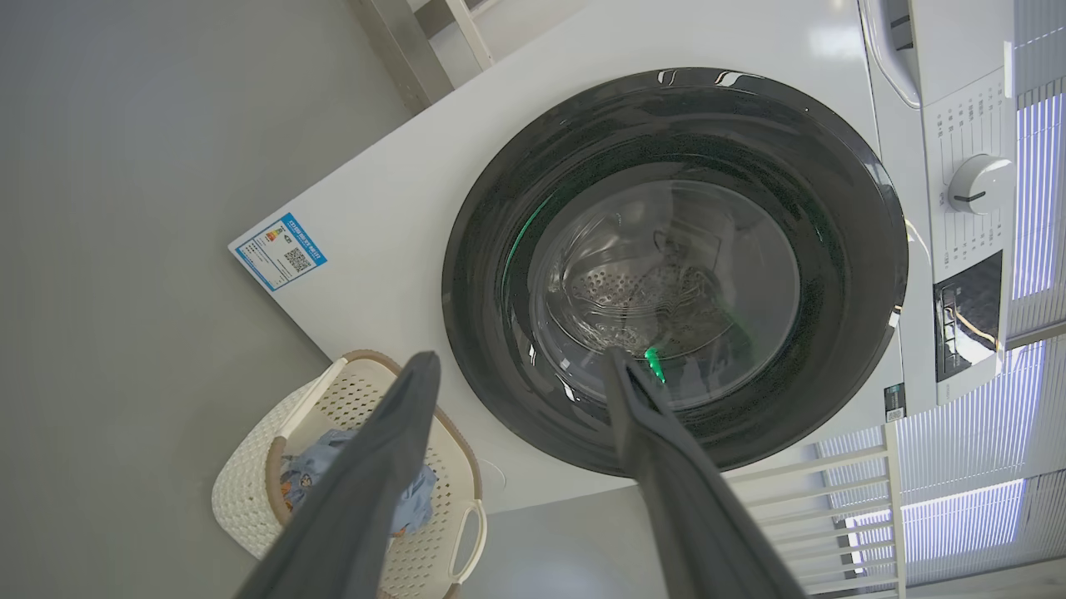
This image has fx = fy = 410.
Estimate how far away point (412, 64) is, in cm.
91.7
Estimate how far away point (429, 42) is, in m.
1.01
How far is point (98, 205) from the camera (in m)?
0.39
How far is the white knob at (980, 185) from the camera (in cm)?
36.9
